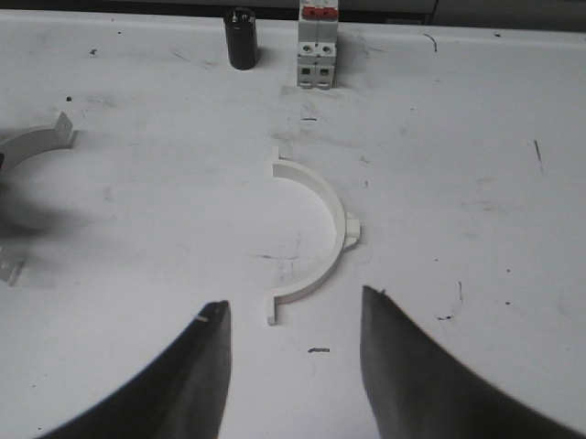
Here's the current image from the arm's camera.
- Estimate the camera's range to the surface at (48,125).
- The surface at (48,125) sits 40.0 centimetres from the camera.
- Find the depth of the surface at (565,171).
- Along the camera's viewing axis, the surface at (565,171) is 40.6 centimetres out.
- Camera distance of the surface at (326,176)?
- The surface at (326,176) is at a depth of 40.3 centimetres.
- What's the depth of the surface at (192,208) in this frame?
- The z-distance from the camera to the surface at (192,208) is 38.7 centimetres.
- How far is the surface at (112,174) from where the picture was taken?
- Along the camera's viewing axis, the surface at (112,174) is 40.2 centimetres out.
- Need depth of the surface at (102,291) from the camera.
- The surface at (102,291) lies at roughly 35.1 centimetres from the camera.
